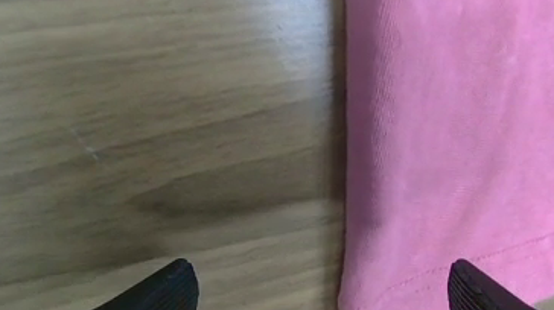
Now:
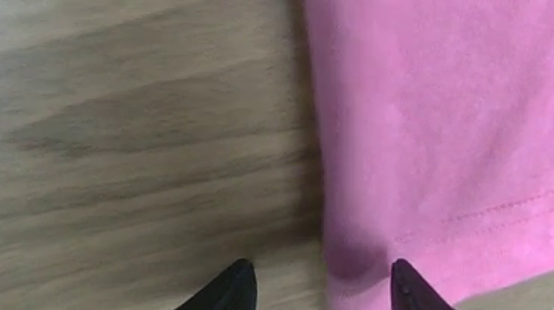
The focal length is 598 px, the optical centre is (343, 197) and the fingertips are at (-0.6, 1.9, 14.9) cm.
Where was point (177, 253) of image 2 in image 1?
[231, 296]
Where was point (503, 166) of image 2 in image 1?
[473, 228]
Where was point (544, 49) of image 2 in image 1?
[502, 142]
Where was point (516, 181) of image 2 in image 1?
[482, 240]
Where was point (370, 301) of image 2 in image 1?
out of view
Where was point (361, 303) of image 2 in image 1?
out of view
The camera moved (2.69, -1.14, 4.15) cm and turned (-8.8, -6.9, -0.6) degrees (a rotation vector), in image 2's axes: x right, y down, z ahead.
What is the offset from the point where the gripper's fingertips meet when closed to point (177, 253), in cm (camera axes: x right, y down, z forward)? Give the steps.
Match in image 1: (231, 296)
Lens distortion: small
Without the rotation = (231, 296) rotated by (8.8, 6.9, 0.6) degrees = (305, 202)
Shift in x = 305 - 177 = 128 px
Pixels from centre = 305 - 343 = -38 px
Depth = (focal length * move right - pixels from centre * move ahead) / shift = (598 * 2.69 - (-38) * 4.15) / 128 = (1608.62 - (-157.7)) / 128 = 1766.32 / 128 = 13.8 cm
Right of the camera = (x - centre x) * depth / focal length = (177 - 343) * 13.8 / 598 = -3.8 cm
Down from the camera = (y - centre y) * depth / focal length = (253 - 197) * 13.8 / 598 = 1.3 cm
Offset = (right, down, depth) - fingertips = (-3.8, 1.3, 13.8) - (-0.6, 1.9, 14.9) = (-3.2, -0.6, -1.1) cm
Between the fingers? maybe
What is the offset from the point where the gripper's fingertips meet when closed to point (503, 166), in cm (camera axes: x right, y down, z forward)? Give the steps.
Match in image 1: (473, 228)
Lens distortion: small
Without the rotation = (473, 228) rotated by (8.8, 6.9, 0.6) degrees = (552, 137)
Shift in x = 552 - 503 = 49 px
Pixels from centre = 552 - 343 = 209 px
Depth = (focal length * move right - pixels from centre * move ahead) / shift = (598 * 2.69 - 209 * 4.15) / 49 = (1608.62 - 867.35) / 49 = 741.27 / 49 = 15.1 cm
Right of the camera = (x - centre x) * depth / focal length = (503 - 343) * 15.1 / 598 = 4.0 cm
Down from the camera = (y - centre y) * depth / focal length = (166 - 197) * 15.1 / 598 = -0.8 cm
Offset = (right, down, depth) - fingertips = (4.0, -0.8, 15.1) - (-0.6, 1.9, 14.9) = (4.6, -2.7, 0.2) cm
Between the fingers? no
